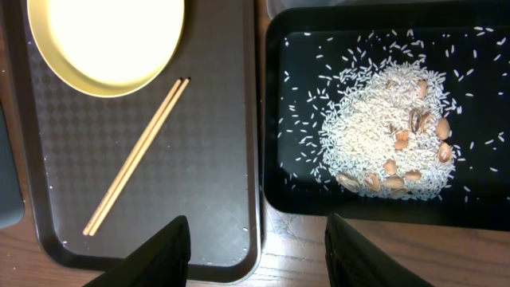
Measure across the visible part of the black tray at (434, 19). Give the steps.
Actual size ≈ 22.3 cm
Edges: (265, 115), (504, 115)
Size in pixels = 504 - 265 = 239 px
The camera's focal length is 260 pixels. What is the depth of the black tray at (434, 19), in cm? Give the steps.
Depth = focal length · actual size / size in pixels = 260 · 22.3 / 239 = 24.3 cm
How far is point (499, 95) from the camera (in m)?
0.236
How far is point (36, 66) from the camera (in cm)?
31.7
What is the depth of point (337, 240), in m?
0.080
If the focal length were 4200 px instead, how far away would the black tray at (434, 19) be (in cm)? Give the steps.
Depth = focal length · actual size / size in pixels = 4200 · 22.3 / 239 = 391.9 cm
